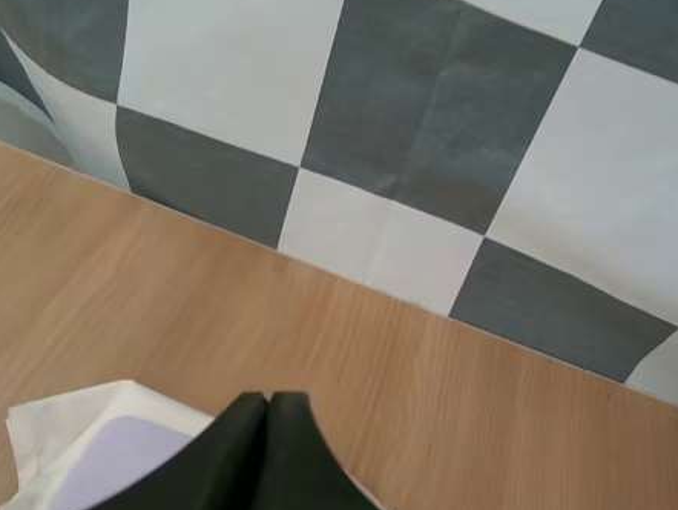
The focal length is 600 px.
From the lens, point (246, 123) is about 46.5 cm away.
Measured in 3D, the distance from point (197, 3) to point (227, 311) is 22.6 cm.
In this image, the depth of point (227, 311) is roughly 45.9 cm.
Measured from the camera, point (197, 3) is 42.4 cm away.
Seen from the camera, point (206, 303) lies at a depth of 46.1 cm.
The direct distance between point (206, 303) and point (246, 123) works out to 14.3 cm.
